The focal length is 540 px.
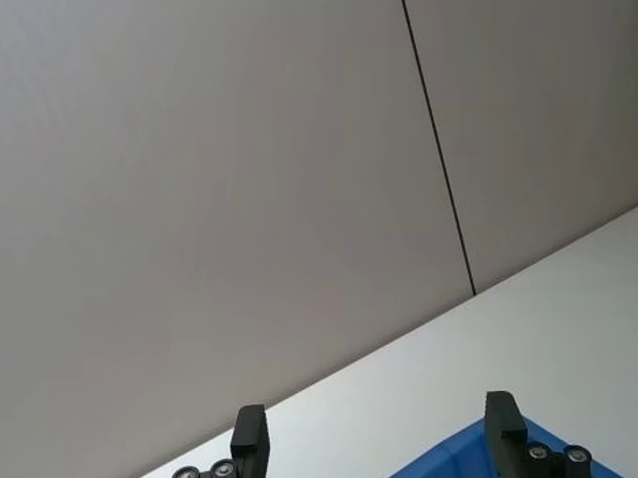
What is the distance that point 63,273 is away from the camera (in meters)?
0.469

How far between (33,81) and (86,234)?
0.431ft

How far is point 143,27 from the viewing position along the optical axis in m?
0.468

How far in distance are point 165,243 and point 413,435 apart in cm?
27.9

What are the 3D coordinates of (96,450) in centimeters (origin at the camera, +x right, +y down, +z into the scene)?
(-20.3, 19.3, 50.0)

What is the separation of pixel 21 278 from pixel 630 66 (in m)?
0.757

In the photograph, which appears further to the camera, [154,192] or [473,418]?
[154,192]

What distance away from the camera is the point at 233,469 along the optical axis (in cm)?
16.2

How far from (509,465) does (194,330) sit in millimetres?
410

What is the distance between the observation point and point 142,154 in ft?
1.586

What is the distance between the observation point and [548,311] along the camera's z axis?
1.866ft

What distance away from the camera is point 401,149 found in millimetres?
589

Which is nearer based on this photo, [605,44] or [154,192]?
[154,192]

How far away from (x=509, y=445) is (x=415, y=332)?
0.461 m

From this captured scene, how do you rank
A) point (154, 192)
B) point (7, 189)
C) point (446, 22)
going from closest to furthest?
point (7, 189) < point (154, 192) < point (446, 22)

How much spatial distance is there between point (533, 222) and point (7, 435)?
61.4cm

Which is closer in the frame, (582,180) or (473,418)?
(473,418)

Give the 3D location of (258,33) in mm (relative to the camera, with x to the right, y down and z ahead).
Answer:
(-57, -194, 508)

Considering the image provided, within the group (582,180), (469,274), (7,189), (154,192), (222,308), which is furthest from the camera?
(582,180)

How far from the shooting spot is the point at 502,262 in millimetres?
675

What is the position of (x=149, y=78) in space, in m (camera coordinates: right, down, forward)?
(-0.148, -0.141, 0.476)

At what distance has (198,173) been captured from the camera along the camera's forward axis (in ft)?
1.656

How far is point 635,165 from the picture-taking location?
73.5cm
